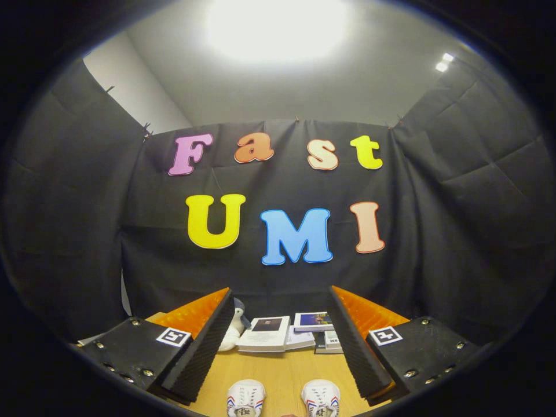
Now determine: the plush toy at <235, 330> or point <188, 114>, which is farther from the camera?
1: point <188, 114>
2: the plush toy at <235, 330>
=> 1
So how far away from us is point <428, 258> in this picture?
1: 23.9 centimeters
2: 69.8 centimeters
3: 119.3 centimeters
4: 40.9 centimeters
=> 2
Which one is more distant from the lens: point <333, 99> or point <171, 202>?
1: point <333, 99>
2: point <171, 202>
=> 1
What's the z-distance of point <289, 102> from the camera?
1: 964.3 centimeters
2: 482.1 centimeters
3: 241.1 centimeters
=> 3
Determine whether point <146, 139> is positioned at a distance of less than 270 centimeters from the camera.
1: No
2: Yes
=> 2
